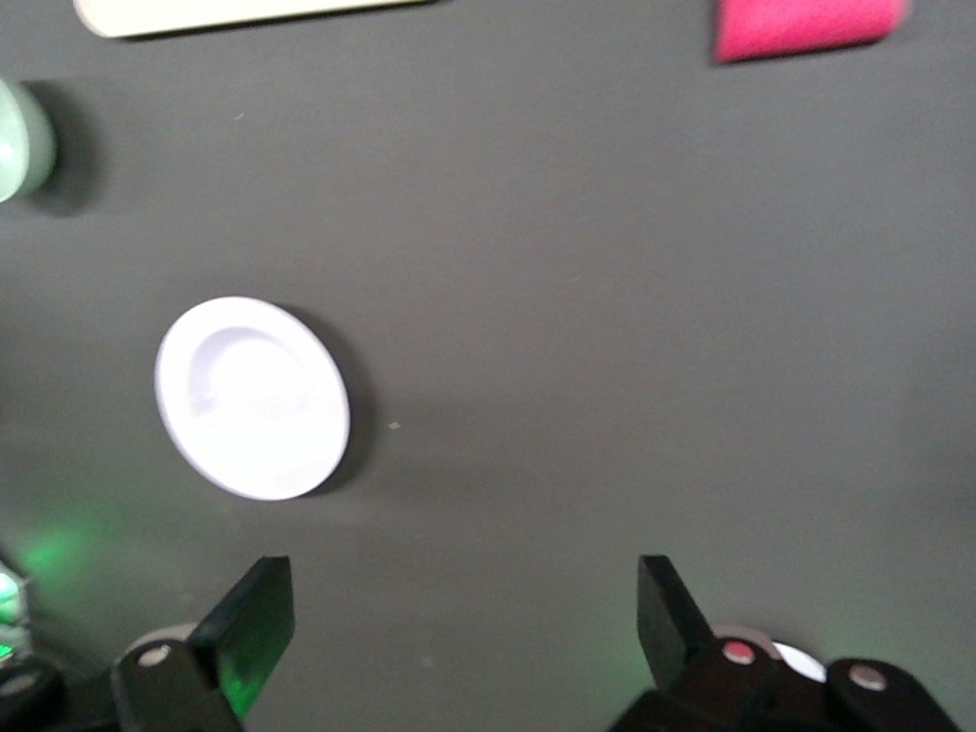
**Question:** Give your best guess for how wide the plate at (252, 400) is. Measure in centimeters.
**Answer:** My estimate is 21.9 cm.

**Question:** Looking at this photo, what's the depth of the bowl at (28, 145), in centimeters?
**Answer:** Roughly 56.2 cm from the viewpoint.

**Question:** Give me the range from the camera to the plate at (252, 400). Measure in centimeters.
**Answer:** Looks like 63.2 cm.

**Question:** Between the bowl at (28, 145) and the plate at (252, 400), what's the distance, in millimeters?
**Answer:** Looks like 320 mm.

